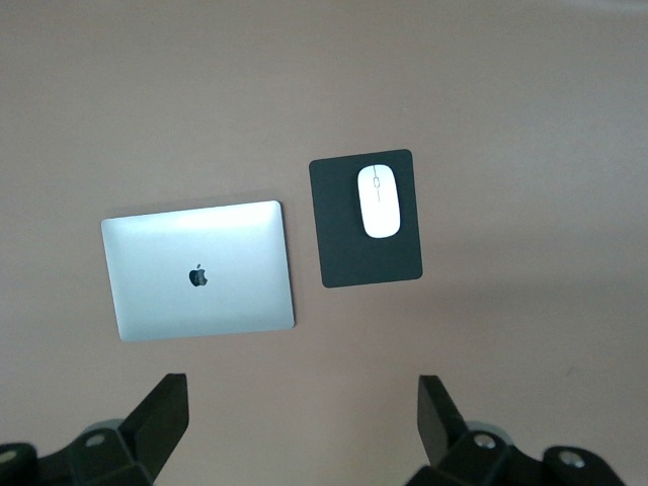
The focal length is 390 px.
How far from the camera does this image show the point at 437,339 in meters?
0.650

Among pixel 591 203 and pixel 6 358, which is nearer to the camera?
pixel 591 203

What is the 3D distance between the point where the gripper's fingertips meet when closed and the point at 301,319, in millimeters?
499

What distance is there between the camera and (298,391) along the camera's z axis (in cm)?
67.3

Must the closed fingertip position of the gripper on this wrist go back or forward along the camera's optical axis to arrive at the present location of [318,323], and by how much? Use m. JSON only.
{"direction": "forward", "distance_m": 0.494}

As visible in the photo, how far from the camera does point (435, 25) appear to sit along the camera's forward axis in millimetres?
598

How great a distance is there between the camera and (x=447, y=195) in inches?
24.59

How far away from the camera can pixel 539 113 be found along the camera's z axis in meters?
0.604

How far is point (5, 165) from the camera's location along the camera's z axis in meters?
0.655

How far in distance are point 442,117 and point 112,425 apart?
1.998ft

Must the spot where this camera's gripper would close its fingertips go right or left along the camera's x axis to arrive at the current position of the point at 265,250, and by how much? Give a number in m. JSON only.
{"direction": "left", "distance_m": 0.089}

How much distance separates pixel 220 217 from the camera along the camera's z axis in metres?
0.636

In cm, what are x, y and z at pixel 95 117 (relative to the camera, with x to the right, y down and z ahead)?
(-38.0, -21.3, 63.9)

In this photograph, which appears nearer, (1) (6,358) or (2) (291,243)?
(2) (291,243)

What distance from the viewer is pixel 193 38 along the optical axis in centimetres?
61.8

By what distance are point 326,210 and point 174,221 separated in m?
0.250

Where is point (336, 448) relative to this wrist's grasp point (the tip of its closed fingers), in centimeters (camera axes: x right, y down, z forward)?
(2.7, 28.8, 51.7)

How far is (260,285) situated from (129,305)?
0.231 m

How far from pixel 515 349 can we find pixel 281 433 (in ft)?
1.388

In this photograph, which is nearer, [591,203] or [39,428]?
[591,203]

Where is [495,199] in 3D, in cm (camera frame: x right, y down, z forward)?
(26.8, -7.5, 62.1)

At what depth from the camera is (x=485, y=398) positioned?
0.657 metres

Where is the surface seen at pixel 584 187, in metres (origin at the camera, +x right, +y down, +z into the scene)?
(0.405, -0.094, 0.611)

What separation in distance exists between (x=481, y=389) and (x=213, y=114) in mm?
633

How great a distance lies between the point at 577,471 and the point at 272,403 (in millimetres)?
644
